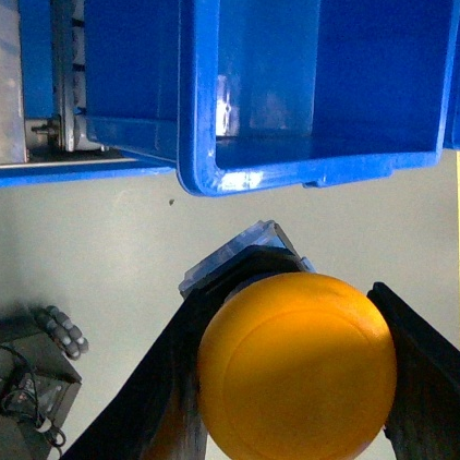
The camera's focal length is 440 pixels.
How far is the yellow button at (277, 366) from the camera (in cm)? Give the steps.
Physical size ≈ 3.6 cm
Endpoints: (197, 366), (396, 366)
Apparent size = 396 - 197 = 199 px
Distance = focal length * physical size / apparent size = 440 * 3.6 / 199 = 8.0 cm
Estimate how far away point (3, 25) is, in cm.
29.4
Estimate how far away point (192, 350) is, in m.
0.079
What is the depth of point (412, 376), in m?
0.074
